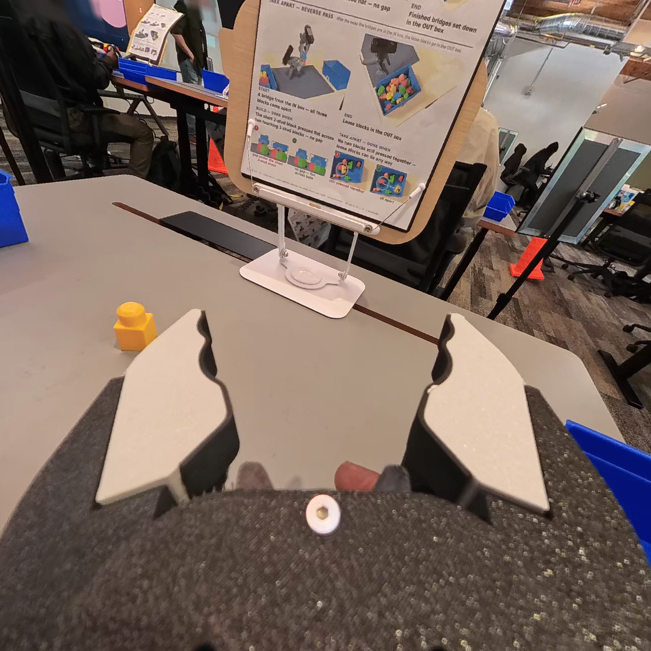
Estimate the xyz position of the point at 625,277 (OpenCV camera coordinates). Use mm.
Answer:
(3685, -585, 3356)

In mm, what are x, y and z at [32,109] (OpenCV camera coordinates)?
(-1776, -1310, 1653)

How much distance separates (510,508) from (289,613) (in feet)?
0.15

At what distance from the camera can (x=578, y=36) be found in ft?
14.20

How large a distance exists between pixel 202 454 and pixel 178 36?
3909mm

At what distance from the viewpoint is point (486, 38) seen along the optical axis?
1.006 feet

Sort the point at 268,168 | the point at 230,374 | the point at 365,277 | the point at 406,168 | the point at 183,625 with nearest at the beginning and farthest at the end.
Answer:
the point at 183,625 → the point at 230,374 → the point at 406,168 → the point at 268,168 → the point at 365,277

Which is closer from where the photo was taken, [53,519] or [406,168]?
[53,519]

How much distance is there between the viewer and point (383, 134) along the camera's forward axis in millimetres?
370

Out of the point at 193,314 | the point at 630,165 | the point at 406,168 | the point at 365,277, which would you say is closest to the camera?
the point at 193,314

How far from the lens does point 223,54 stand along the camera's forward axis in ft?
4.88

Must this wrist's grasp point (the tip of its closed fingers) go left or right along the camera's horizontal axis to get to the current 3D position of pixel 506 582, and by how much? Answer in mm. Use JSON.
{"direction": "right", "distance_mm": 28}

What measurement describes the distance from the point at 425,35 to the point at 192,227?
532 millimetres

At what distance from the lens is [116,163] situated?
111.91 inches

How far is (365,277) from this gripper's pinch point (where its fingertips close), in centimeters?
50.4

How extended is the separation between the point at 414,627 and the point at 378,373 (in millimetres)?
376

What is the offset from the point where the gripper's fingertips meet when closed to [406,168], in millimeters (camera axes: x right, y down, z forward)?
(112, -209, 236)

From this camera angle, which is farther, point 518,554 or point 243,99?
point 243,99

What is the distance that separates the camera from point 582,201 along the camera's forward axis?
0.87 metres

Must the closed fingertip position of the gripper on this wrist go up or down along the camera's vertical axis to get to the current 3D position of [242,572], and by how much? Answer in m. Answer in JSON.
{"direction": "down", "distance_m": 0.048}

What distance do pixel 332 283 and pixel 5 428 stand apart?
47.3cm

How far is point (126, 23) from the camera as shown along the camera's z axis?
329.7 cm

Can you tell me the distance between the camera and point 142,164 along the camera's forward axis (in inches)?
84.43

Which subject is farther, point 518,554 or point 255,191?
point 255,191

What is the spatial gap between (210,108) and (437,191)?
2.37m

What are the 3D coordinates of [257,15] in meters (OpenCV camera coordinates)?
(-0.088, -0.403, 0.355)

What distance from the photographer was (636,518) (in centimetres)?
29.0
